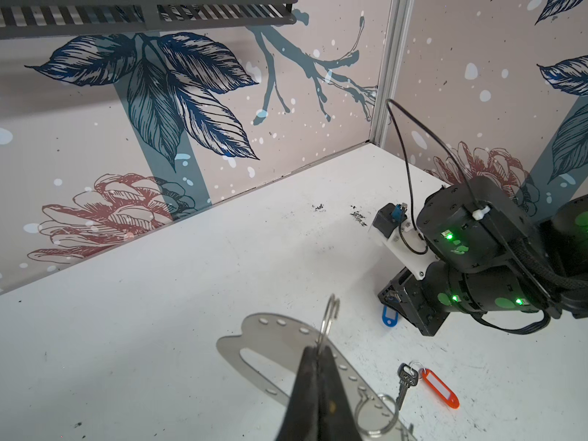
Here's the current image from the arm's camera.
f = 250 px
**Find the distance between the spot at 412,298 and the camera.**
The spot at 412,298 appears at a camera distance of 28.6 centimeters.

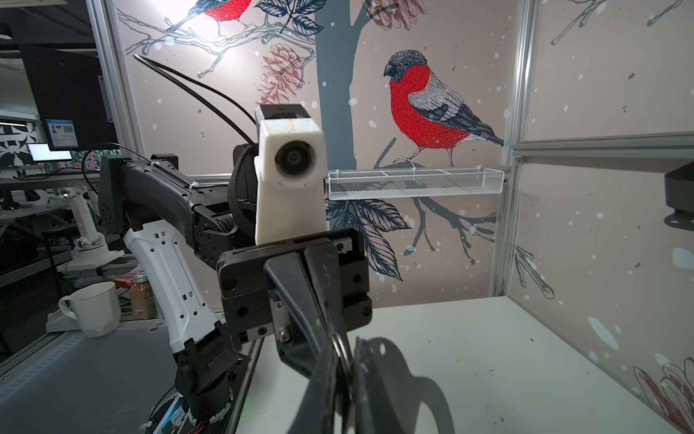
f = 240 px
**Find the distance between the spot at 423,145 and the camera.**
The spot at 423,145 appears at a camera distance of 70.2 centimeters.

